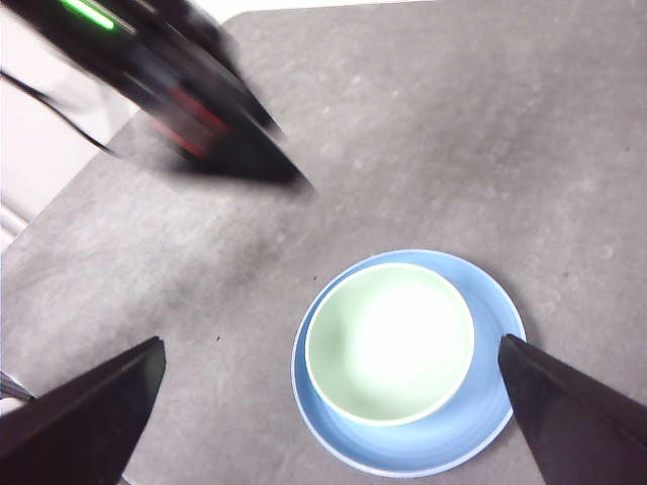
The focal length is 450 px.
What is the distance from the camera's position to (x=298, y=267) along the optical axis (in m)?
0.514

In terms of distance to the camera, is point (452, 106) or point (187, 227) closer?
point (452, 106)

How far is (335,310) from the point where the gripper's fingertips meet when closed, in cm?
28.5

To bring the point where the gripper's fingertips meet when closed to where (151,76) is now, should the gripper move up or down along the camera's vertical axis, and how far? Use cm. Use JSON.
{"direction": "up", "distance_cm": 11.2}

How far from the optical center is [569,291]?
0.395m

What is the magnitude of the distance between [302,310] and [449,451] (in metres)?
0.199

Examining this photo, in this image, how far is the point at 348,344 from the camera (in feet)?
1.360

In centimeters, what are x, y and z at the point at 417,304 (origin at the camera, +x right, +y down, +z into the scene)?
(7.7, 5.7, 41.1)

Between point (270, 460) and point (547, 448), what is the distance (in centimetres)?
34.5

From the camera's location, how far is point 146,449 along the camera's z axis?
0.443 meters

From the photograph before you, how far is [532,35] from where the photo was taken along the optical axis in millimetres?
614

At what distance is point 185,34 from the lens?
23.4 centimetres

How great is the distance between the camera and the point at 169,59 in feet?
0.743

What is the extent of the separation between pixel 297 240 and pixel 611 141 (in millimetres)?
350

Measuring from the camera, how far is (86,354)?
0.545m

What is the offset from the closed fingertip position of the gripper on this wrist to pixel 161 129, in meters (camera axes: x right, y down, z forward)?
(-0.091, -0.089, 0.119)

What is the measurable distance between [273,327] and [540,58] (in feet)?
1.548

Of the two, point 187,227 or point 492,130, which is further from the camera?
point 187,227

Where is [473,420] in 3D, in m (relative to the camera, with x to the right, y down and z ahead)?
(0.110, 0.139, 0.354)

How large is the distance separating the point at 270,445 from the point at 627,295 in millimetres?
328

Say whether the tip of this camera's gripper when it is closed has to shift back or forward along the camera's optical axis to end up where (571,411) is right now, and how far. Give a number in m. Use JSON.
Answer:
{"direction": "back", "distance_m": 0.033}

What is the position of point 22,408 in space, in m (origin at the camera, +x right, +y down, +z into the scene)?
(-0.058, 0.031, 0.085)

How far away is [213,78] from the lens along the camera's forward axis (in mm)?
234

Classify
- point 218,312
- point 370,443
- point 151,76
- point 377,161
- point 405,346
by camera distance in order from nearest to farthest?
point 151,76 → point 370,443 → point 405,346 → point 218,312 → point 377,161

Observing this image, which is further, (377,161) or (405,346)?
(377,161)

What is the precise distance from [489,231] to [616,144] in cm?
15.9

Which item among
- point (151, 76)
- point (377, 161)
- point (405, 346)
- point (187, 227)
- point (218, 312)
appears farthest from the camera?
point (187, 227)
